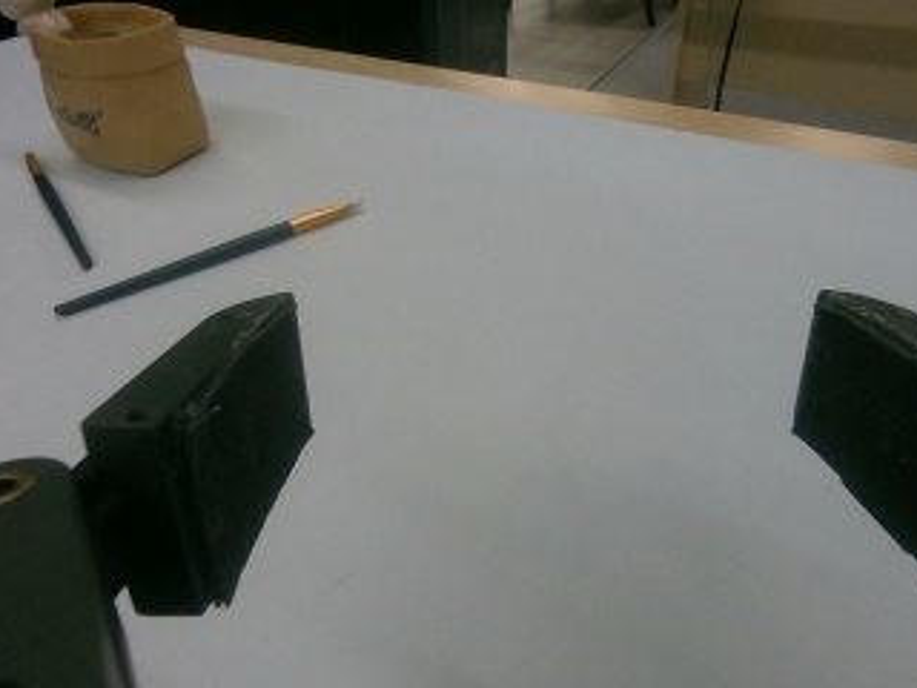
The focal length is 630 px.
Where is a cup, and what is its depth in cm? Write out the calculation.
Pixel: (124, 104)
Opposite edges: (49, 109), (186, 67)
Span in pixels = sqrt((186 - 49)^2 + (109 - 67)^2) = 143 px
True span: about 8.1 cm
Distance = focal length * true span / span in pixels = 630 * 8.1 / 143 = 35.7 cm
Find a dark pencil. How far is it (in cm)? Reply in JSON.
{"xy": [319, 219], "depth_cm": 32.7}
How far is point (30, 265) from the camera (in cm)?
30.1
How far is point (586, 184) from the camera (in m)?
0.364
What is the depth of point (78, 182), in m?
0.365
